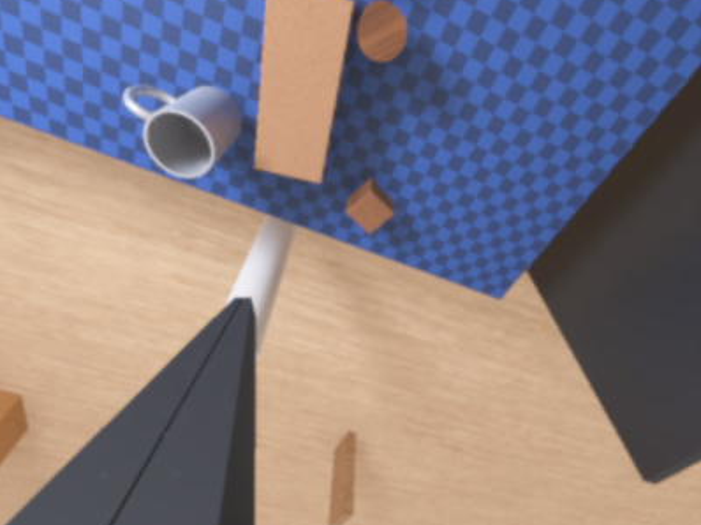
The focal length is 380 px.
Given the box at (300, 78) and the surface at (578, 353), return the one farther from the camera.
surface at (578, 353)
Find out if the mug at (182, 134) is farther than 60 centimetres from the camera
No
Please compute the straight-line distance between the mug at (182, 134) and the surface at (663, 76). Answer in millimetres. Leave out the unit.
536
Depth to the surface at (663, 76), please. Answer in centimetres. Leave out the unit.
41.5
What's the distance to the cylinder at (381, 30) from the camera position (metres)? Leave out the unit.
0.350
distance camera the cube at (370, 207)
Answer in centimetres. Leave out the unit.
47.2
